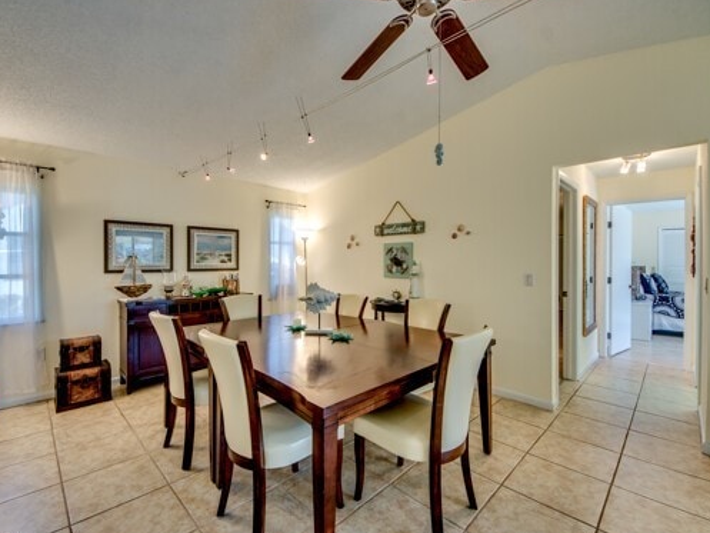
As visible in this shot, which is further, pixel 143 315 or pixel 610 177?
pixel 610 177

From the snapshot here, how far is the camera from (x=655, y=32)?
2.33 m

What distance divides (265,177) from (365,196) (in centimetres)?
137

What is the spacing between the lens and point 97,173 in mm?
3423

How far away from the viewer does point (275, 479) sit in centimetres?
205

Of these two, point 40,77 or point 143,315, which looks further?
point 143,315

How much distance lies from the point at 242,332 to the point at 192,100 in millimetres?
1841

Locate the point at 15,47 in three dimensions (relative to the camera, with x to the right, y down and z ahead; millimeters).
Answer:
(-1953, -1255, 1910)

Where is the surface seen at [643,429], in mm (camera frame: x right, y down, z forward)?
(2229, 1259, 2653)

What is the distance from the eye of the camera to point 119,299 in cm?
355

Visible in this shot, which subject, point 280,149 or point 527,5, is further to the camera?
point 280,149

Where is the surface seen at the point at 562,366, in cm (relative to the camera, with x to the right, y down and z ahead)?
(231, 112, 382)

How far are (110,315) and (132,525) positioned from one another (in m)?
2.52

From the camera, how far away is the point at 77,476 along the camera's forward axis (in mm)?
2031

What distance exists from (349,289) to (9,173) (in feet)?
12.0

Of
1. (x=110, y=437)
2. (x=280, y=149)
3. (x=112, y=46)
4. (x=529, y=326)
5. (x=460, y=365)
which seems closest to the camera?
(x=460, y=365)

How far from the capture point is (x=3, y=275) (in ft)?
9.51

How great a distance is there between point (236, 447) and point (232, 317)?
166 cm

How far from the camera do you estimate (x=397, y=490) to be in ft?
6.38

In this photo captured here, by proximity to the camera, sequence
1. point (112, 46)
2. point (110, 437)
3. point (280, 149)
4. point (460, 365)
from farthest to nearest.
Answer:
point (280, 149) → point (110, 437) → point (112, 46) → point (460, 365)

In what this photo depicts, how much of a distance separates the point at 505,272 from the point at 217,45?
2922 mm

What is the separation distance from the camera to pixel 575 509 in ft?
5.91

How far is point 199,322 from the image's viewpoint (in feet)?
12.2
